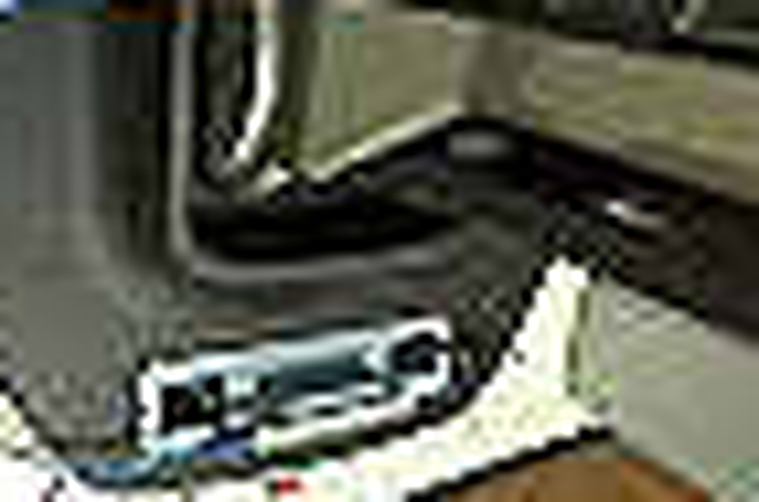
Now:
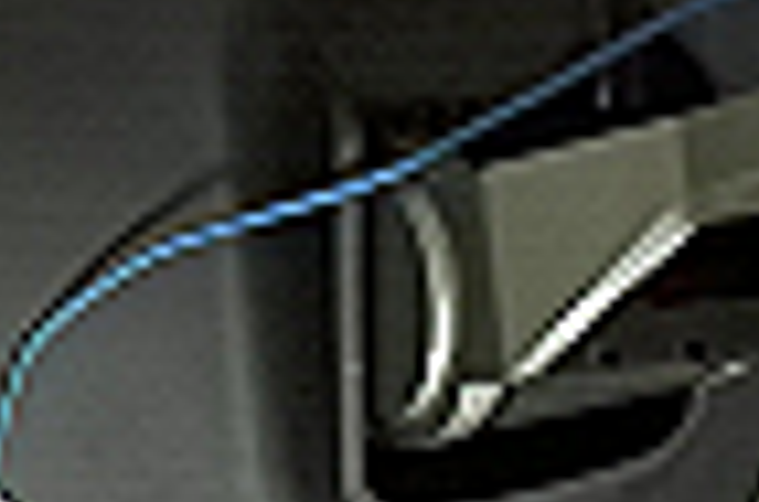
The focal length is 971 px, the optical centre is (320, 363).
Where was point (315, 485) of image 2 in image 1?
[142, 229]
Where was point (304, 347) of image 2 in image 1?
[140, 103]
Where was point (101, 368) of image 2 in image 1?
out of view
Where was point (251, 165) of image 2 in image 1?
out of view
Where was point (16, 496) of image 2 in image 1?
out of view
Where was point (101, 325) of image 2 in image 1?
out of view
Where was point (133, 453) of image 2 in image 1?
out of view
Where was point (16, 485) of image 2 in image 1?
out of view
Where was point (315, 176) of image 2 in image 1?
out of view
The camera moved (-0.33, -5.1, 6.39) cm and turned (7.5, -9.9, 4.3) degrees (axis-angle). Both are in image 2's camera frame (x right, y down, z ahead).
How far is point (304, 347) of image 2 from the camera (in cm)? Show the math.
In image 1: (140, 103)
Lens distortion: small
Without the rotation = (140, 103) rotated by (-7.5, 9.9, -4.3) degrees = (299, 246)
Shift in y = 246 - 347 = -101 px
Pixels from centre = 246 - 363 = -117 px
Depth = (focal length · move down - pixels from centre · move ahead) / shift = (971 · (-5.1) - (-117) · 6.39) / (-101) = (-4952.1 - (-747.63)) / (-101) = -4204.47 / (-101) = 41.6 cm
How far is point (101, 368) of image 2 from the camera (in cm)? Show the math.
In image 1: out of view, so can't triangulate
Depth by eye ≈ 39.0 cm
